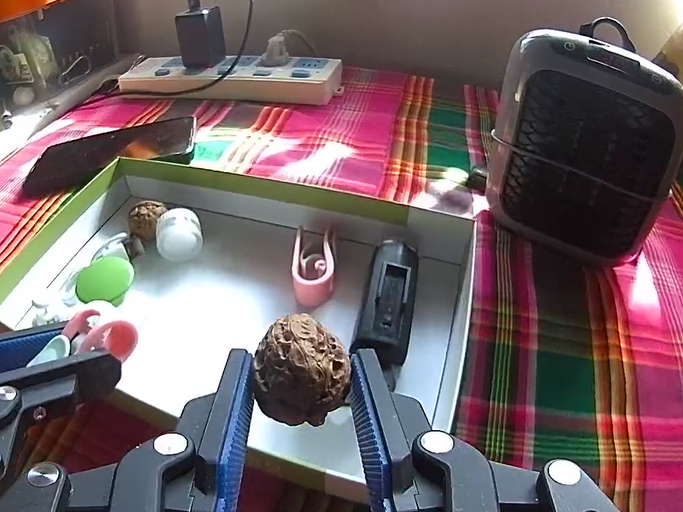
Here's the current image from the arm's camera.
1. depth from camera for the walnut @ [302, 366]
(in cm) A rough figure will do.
Estimated at 10 cm.
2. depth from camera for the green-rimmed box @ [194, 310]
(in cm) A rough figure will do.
Estimated at 22 cm.
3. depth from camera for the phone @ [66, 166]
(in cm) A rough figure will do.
Estimated at 33 cm.
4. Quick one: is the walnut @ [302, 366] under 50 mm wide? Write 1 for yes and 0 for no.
1
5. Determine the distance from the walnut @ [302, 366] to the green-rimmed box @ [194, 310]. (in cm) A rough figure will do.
About 14 cm.
